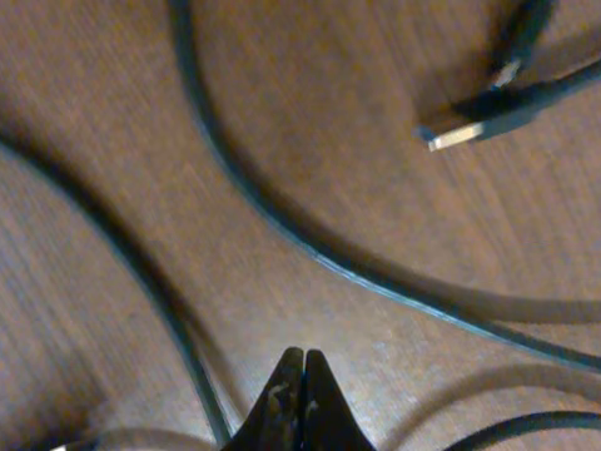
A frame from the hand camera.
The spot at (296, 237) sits 0.129 m from the camera.
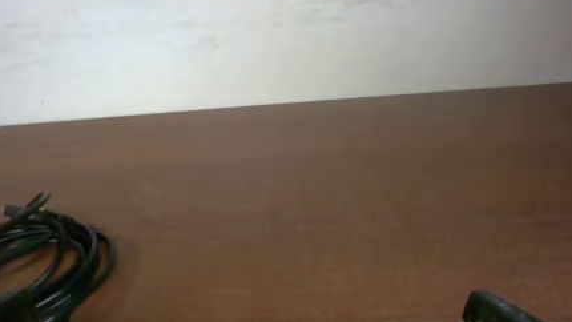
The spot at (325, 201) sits 0.418 m from the camera.
